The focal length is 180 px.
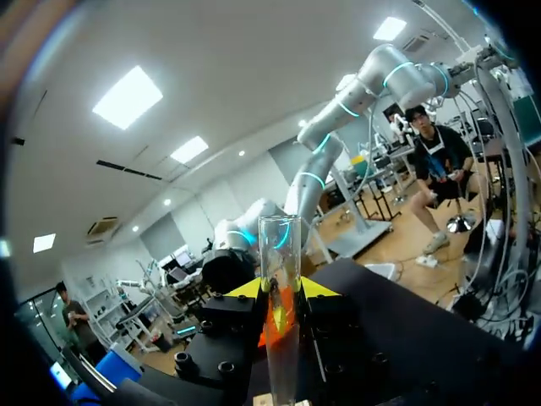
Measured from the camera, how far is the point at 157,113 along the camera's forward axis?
1.46 meters

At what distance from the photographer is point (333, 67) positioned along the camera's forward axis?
2.35m

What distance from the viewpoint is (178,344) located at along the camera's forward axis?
1.81 meters

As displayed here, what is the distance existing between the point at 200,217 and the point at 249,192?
1692 mm

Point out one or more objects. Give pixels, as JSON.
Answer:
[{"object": "test tube", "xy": [281, 312]}]

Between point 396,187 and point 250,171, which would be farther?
point 250,171

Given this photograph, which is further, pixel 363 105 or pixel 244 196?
pixel 244 196

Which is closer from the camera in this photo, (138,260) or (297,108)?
(138,260)

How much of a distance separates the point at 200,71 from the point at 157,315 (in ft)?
18.08

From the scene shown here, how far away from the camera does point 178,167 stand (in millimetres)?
3074

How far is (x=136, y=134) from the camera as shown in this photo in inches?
58.48

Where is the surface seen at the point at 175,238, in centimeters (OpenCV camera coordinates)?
(-335.1, 87.2, 504.7)

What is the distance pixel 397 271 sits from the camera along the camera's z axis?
4.315 feet

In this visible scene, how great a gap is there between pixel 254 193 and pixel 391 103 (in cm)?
588.5

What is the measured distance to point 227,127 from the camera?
9.411ft

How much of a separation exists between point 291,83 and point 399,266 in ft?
9.92

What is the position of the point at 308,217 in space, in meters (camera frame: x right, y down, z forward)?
(0.082, 0.017, 0.501)

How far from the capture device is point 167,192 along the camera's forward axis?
3.54 metres
